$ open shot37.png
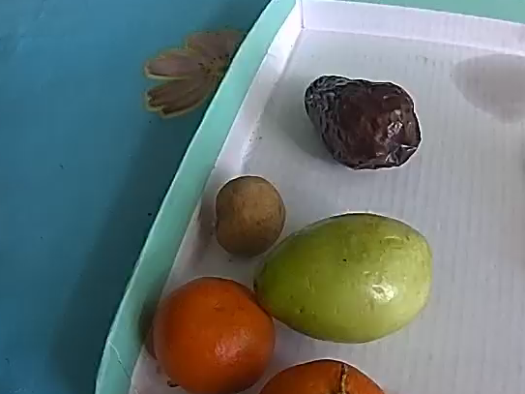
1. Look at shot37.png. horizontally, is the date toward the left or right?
Right.
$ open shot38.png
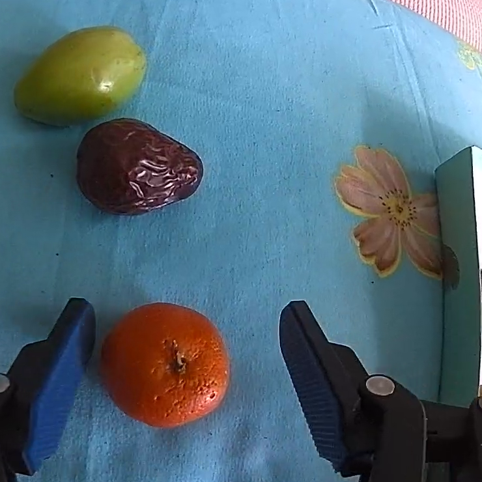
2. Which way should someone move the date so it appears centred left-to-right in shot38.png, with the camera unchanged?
Right.
